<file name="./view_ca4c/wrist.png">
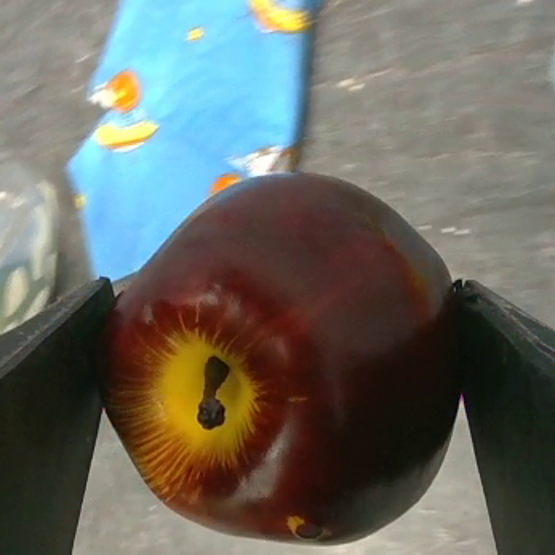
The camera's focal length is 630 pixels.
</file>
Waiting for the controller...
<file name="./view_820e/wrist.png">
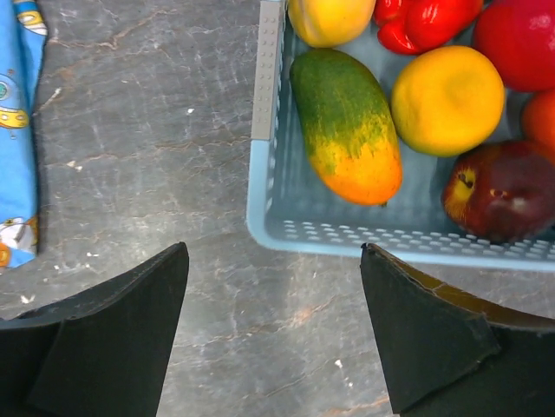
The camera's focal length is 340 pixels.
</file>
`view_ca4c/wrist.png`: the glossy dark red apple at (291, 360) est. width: 69 mm.
